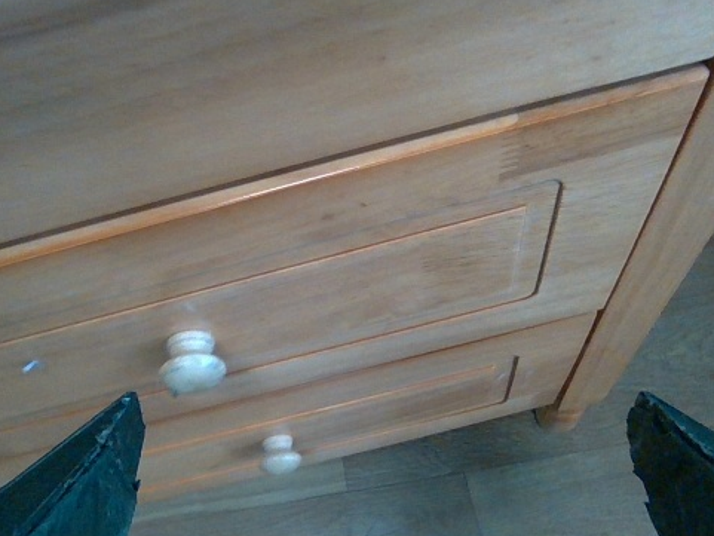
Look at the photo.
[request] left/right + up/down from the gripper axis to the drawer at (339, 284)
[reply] 0.003 m left, then 0.043 m down.
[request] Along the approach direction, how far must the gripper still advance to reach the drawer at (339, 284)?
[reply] 0.112 m.
